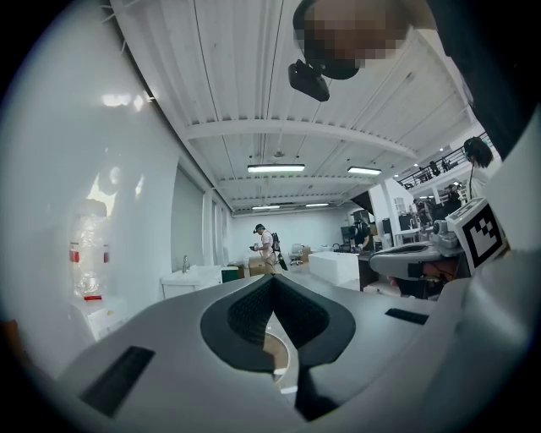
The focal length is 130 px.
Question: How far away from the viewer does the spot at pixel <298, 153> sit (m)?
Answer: Its depth is about 2.597 m.

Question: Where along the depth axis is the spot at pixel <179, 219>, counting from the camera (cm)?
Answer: Estimated at 192.9 cm.

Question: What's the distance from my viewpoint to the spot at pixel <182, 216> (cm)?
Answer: Somewhere near 202.7 cm.

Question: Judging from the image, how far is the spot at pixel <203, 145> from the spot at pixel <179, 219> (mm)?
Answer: 1393 mm

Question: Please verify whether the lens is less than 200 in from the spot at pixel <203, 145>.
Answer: yes

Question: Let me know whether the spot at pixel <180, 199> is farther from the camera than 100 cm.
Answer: yes

